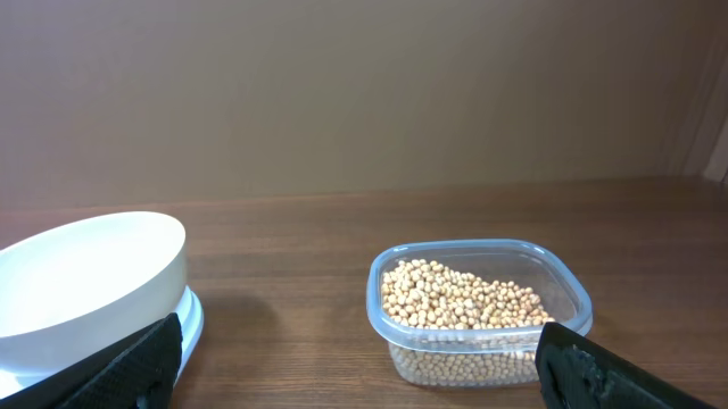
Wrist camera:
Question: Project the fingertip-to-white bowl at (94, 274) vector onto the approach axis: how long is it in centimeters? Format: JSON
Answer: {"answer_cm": 22.8}

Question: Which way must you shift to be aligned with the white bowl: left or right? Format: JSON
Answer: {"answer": "left"}

